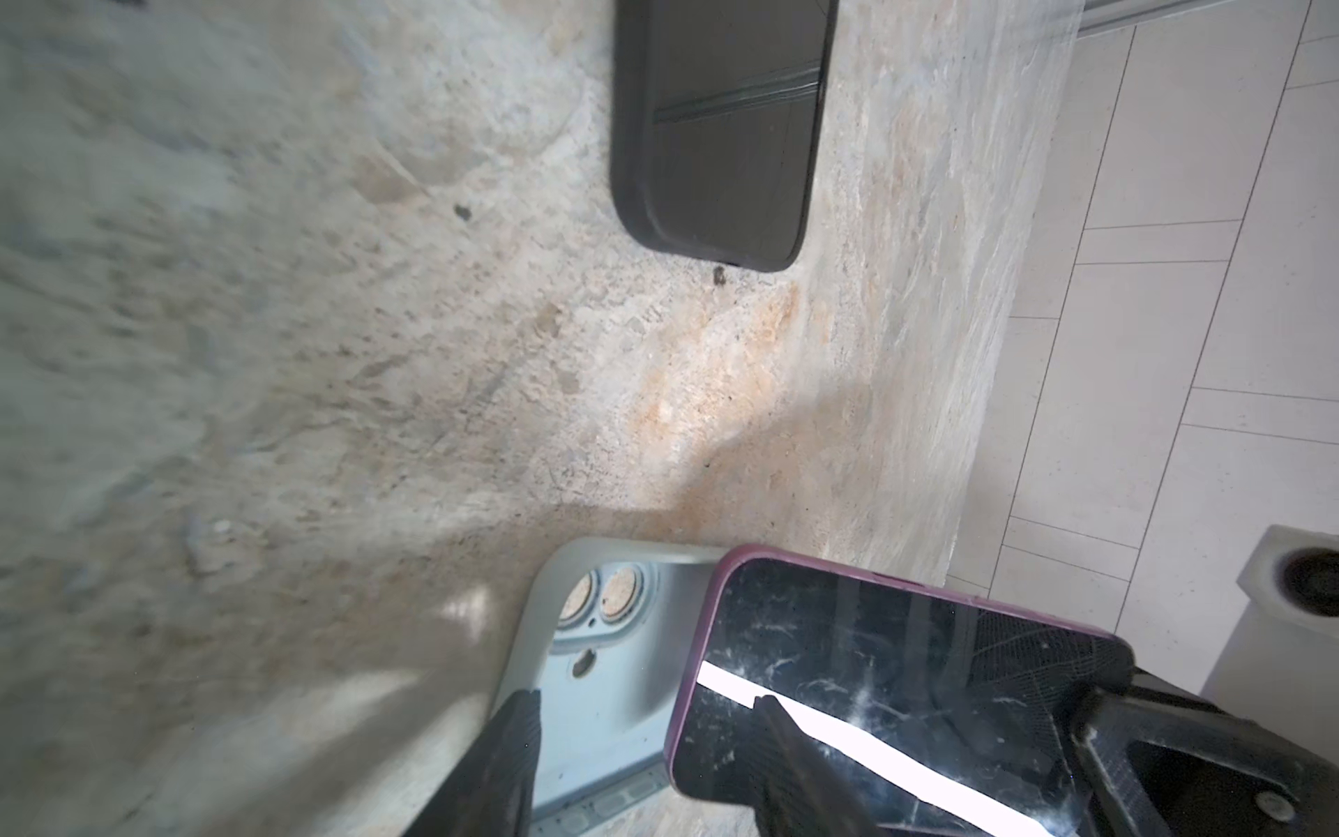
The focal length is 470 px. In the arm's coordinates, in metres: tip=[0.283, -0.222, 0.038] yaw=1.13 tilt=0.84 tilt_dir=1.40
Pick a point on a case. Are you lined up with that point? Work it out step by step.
Case: pixel (602, 689)
Where the gripper would land if lowered straight down: (553, 649)
Offset right in the image ~ 0.016 m
Offset up in the image ~ -0.021 m
Image right, in the arm's axes = (cos(yaw), sin(yaw)) = (cos(1.13), sin(1.13)) = (0.427, 0.904)
Image up, in the arm's axes = (-sin(yaw), cos(yaw)) = (-0.904, 0.427)
Move = offset right * image right + offset up * image up = 0.016 * (0.427, 0.904) + (-0.021) * (-0.904, 0.427) = (0.026, 0.005) m
Target = tip + move = (0.283, -0.222) + (0.026, 0.005) = (0.309, -0.217) m
Length of the move = sqrt(0.026**2 + 0.005**2) = 0.026 m
Lined up (within 0.02 m)? 0.026 >= 0.02, so no
